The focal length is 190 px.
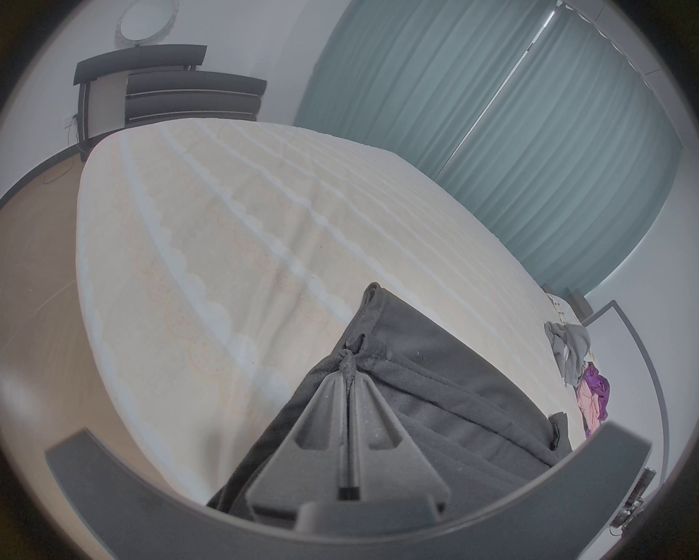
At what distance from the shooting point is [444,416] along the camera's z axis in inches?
4.65

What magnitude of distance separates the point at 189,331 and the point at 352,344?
0.340 ft

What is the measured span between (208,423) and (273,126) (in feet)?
2.018

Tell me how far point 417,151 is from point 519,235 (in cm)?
106.7

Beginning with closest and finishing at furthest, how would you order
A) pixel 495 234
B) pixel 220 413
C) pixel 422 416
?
pixel 220 413 < pixel 422 416 < pixel 495 234

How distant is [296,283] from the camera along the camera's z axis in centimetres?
14.9

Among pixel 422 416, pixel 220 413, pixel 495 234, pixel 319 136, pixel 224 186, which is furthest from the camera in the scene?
pixel 495 234

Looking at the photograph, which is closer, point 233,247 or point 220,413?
point 220,413

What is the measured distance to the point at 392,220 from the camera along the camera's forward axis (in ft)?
1.017

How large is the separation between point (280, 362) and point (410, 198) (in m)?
0.479

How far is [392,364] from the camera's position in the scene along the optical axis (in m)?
0.116

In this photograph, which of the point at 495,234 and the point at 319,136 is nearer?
the point at 319,136

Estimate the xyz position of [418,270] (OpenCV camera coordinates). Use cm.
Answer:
(9.5, -1.2, 24.8)

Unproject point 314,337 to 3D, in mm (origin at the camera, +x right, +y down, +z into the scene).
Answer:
(-24, 41, 128)

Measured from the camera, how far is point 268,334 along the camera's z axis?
114 mm

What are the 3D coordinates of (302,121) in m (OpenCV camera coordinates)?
(-0.519, -1.784, 1.704)

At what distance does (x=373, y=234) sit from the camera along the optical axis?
0.828ft

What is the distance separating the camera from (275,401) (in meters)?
0.092

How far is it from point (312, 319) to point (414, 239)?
0.783ft

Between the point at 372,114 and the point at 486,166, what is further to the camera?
the point at 372,114

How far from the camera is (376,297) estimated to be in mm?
151

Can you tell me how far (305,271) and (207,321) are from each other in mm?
87

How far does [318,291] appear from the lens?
15.4 centimetres
